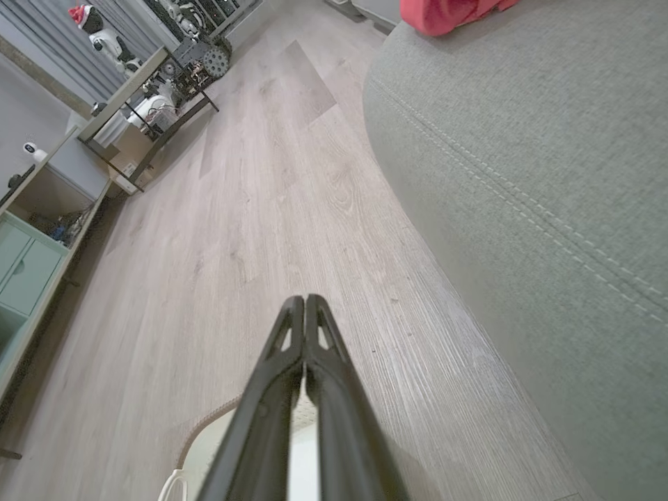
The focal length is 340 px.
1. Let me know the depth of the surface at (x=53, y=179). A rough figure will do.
1902mm or so.
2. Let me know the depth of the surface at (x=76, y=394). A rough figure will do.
1151mm or so.
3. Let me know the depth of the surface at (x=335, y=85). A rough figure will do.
1406mm or so.
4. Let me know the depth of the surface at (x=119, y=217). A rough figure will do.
2204mm or so.
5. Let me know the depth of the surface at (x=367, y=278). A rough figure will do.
729mm or so.
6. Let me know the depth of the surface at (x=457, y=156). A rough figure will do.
271mm or so.
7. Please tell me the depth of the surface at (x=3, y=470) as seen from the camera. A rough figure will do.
1156mm from the camera.
